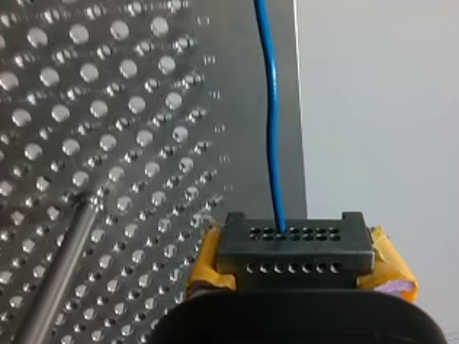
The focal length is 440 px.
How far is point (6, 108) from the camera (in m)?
0.231
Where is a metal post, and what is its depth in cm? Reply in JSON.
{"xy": [63, 269], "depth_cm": 20.4}
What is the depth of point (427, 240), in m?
1.172
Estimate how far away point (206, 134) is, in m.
0.257
